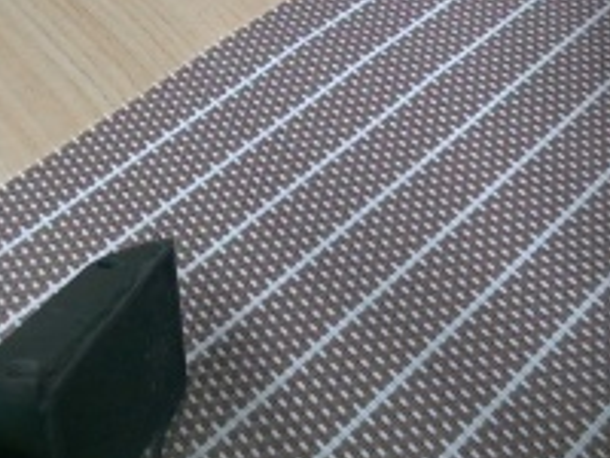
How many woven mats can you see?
Just one

How far are the spot at pixel <208, 126> and the striped placemat at <385, 282> from each other? A rough figure will do.
In the real scene, the spot at pixel <208, 126> and the striped placemat at <385, 282> are separated by 47 millimeters, point to point.

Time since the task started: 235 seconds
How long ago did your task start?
My task started 235 seconds ago.

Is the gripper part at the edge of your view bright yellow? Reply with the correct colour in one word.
Black

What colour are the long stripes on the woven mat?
The stripes are white.

